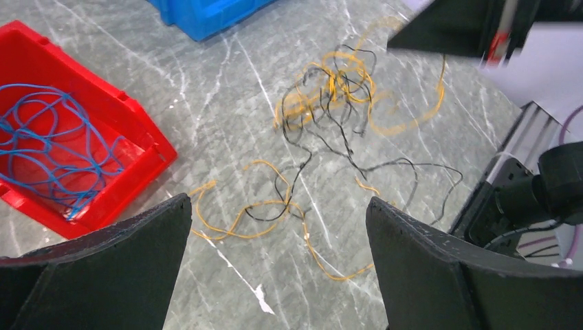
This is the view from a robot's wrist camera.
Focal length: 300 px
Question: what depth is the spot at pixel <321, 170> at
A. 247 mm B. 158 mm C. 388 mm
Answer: C.

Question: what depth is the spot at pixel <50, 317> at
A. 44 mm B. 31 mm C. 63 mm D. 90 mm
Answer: C.

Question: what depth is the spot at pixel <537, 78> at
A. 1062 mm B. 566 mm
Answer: B.

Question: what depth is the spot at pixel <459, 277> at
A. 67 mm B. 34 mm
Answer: A.

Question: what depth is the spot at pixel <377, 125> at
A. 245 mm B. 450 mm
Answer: B.

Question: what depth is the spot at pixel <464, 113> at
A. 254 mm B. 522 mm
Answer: B.

